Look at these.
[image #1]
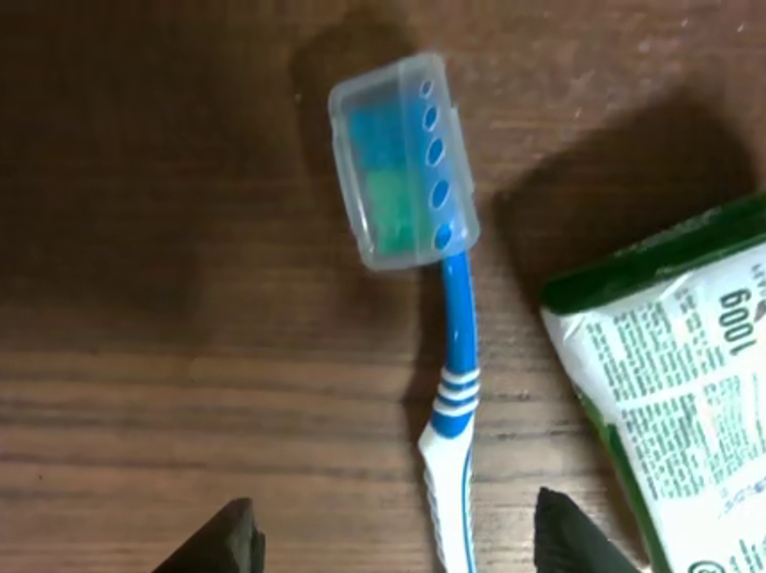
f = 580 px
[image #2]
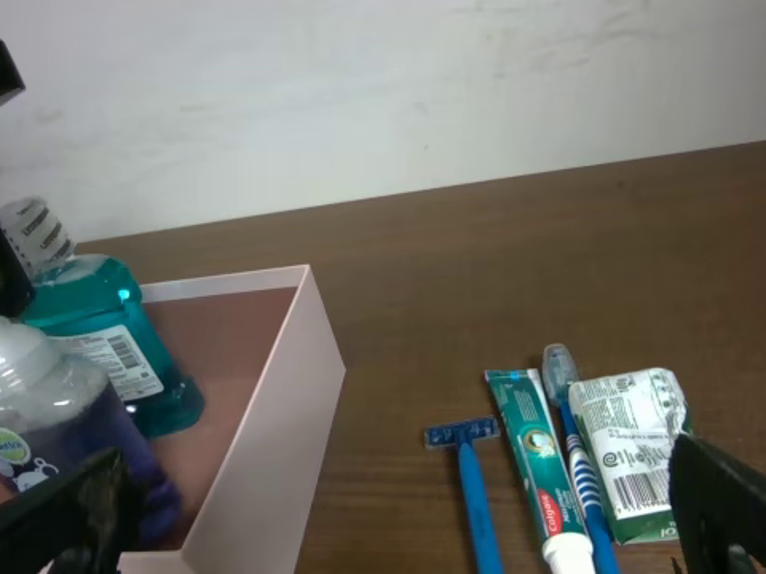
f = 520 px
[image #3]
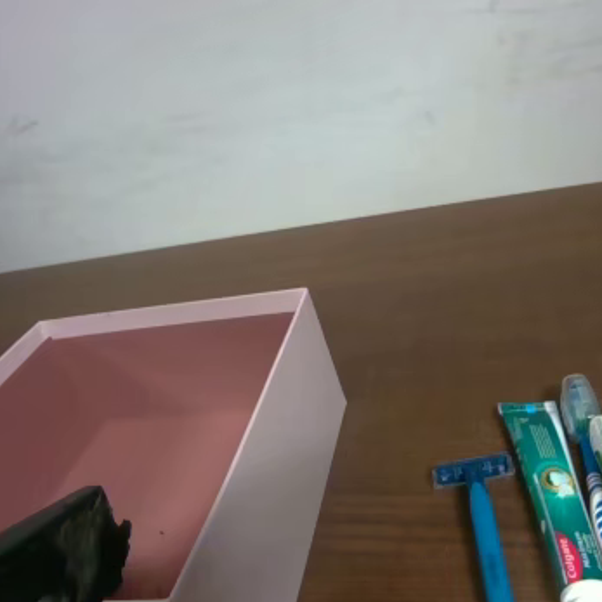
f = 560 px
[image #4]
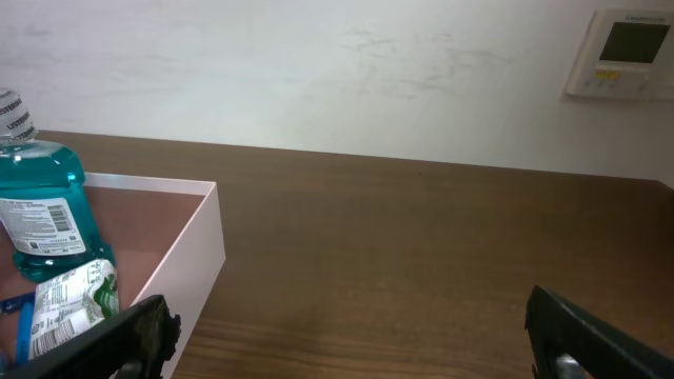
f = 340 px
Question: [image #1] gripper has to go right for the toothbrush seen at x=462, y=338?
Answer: yep

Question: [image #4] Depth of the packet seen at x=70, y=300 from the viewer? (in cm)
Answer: 26.2 cm

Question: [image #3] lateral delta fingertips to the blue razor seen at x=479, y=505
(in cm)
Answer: right 4.5 cm

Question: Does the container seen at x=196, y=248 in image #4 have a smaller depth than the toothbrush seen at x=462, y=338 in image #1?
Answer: nope

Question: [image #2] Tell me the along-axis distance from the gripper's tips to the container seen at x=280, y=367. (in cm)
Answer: 15.3 cm

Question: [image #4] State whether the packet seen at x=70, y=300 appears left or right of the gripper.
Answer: left

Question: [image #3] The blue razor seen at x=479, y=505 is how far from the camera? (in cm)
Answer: 27.1 cm

